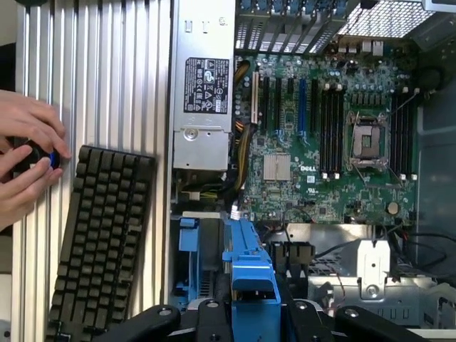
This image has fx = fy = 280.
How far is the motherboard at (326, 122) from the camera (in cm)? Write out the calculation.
Real size: about 28.7 cm
Edge pixels: (326, 55), (326, 222)
Size in pixels = 222 - 55 = 167 px
Depth = focal length * real size / size in pixels = 280 * 28.7 / 167 = 48.1 cm
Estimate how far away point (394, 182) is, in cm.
48.4
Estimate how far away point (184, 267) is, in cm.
39.4
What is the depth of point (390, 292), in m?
0.398
